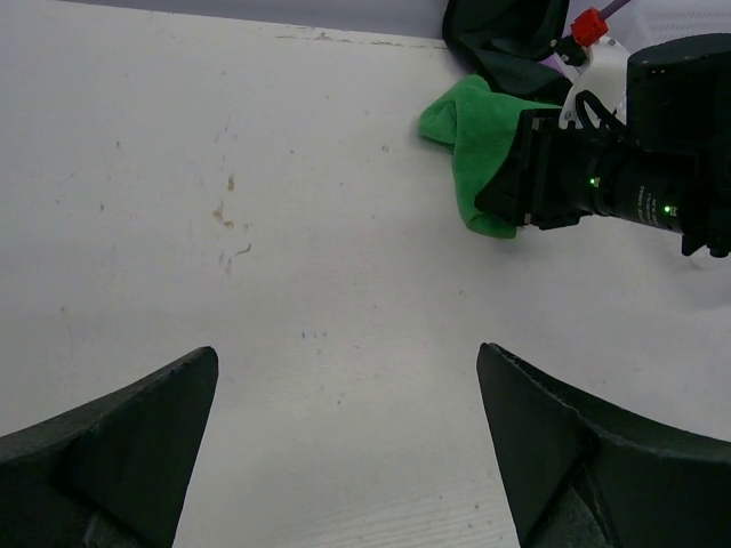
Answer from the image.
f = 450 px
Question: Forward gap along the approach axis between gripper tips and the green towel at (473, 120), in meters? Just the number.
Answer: 0.336

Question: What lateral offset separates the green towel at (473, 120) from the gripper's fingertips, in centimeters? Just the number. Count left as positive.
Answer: -11.2

